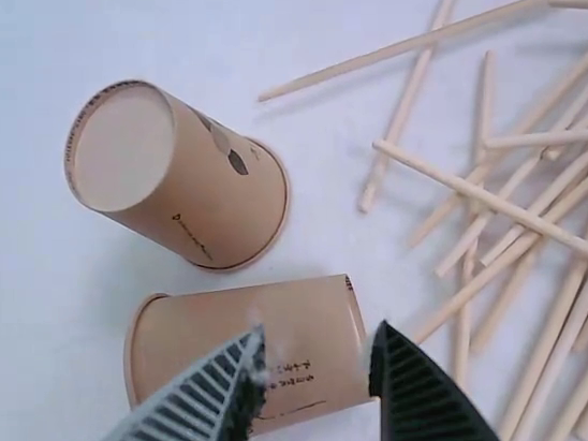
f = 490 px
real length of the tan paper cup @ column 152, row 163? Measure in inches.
3.9 in

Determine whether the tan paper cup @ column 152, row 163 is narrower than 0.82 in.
no

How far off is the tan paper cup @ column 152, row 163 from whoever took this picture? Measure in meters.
0.161 m

